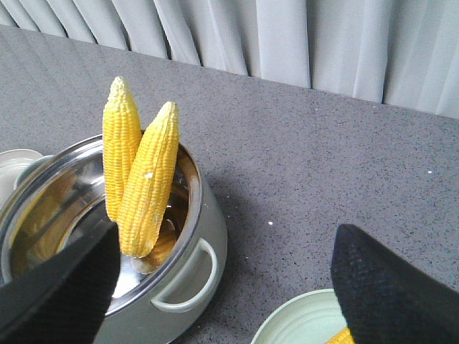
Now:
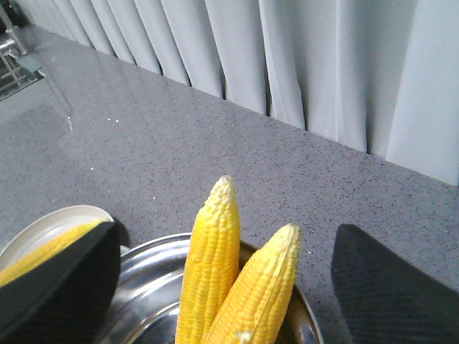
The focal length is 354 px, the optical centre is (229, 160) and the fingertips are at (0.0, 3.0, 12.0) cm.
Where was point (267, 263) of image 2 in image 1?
[157, 127]
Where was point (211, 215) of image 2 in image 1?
[113, 104]
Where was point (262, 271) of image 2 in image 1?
[154, 133]
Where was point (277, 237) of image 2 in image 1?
[162, 110]
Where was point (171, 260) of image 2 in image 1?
[97, 155]
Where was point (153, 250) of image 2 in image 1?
[80, 149]
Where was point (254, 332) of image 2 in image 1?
[154, 172]
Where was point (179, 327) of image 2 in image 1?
[106, 193]
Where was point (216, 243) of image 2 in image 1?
[121, 123]
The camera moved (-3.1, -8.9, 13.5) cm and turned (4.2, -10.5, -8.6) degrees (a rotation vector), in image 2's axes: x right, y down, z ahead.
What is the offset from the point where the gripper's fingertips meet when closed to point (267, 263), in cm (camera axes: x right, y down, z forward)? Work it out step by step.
Match in image 1: (157, 127)
Lens distortion: small
Corrected for the turn = (157, 127) rotated by (-4.2, 10.5, 8.6) degrees = (226, 148)
Parallax in y = 148 − 263 = -115 px
Pixels from centre = 148 − 160 = -12 px
Depth = (focal length × move down − pixels from centre × move ahead) / parallax = (354 × (-8.9) − (-12) × 13.5) / (-115) = (-3150.6 − (-162)) / (-115) = -2988.6 / (-115) = 26.0 cm
Right of the camera = (x − centre x) × depth / focal length = (267 − 229) × 26.0 / 354 = 2.8 cm
Down from the camera = (y − centre y) × depth / focal length = (263 − 160) × 26.0 / 354 = 7.6 cm
From the fingertips = (right, down, depth) − fingertips = (2.8, 7.6, 26.0) − (0.0, 3.0, 12.0) = (2.8, 4.6, 14.0) cm
Between the fingers? no
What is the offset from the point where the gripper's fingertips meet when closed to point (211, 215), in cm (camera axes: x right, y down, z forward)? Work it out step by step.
Match in image 1: (113, 104)
Lens distortion: small
Corrected for the turn = (113, 104) rotated by (-4.2, 10.5, 8.6) degrees = (189, 121)
Parallax in y = 121 − 215 = -94 px
Pixels from centre = 121 − 160 = -39 px
Depth = (focal length × move down − pixels from centre × move ahead) / parallax = (354 × (-8.9) − (-39) × 13.5) / (-94) = (-3150.6 − (-526.5)) / (-94) = -2624.1 / (-94) = 27.9 cm
Right of the camera = (x − centre x) × depth / focal length = (211 − 229) × 27.9 / 354 = -1.4 cm
Down from the camera = (y − centre y) × depth / focal length = (215 − 160) × 27.9 / 354 = 4.3 cm
From the fingertips = (right, down, depth) − fingertips = (-1.4, 4.3, 27.9) − (0.0, 3.0, 12.0) = (-1.4, 1.3, 15.9) cm
Between the fingers? no
